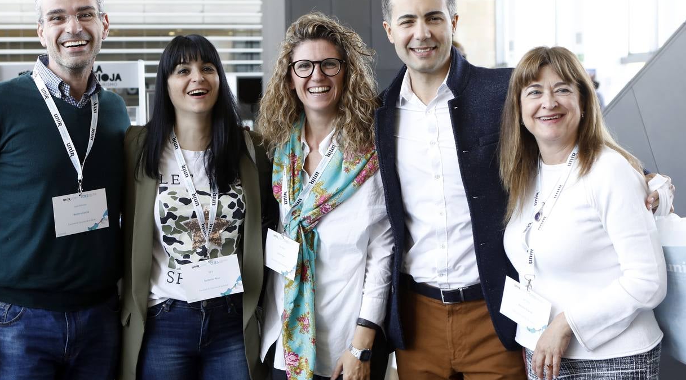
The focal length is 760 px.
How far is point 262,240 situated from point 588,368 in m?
0.94

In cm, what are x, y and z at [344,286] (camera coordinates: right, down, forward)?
(0, 27, 212)

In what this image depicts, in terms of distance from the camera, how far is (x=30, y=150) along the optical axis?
1.99m

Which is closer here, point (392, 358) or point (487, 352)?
point (487, 352)

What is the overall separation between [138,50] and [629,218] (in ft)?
41.3

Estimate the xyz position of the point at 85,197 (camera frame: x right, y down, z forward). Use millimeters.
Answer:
(-696, 21, 2042)

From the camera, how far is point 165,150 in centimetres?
219

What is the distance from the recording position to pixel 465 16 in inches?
559

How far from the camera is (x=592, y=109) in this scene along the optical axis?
193cm

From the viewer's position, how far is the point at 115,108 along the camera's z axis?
7.52ft

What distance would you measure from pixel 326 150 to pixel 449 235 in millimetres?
419

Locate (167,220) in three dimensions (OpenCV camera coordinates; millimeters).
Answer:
(-490, 87, 2118)

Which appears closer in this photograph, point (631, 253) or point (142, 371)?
point (631, 253)

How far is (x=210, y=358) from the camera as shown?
85.7 inches

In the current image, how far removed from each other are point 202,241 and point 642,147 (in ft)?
12.2

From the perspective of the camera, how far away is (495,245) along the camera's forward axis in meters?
2.08

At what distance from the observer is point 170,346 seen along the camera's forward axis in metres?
2.12

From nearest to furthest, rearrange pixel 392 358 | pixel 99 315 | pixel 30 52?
1. pixel 99 315
2. pixel 392 358
3. pixel 30 52

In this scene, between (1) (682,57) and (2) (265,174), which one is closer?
(2) (265,174)

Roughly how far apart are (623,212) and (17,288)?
1.53m

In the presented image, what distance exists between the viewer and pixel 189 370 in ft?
7.09

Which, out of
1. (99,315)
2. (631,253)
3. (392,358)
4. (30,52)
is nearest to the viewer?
(631,253)

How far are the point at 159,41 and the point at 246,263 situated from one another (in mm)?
12182
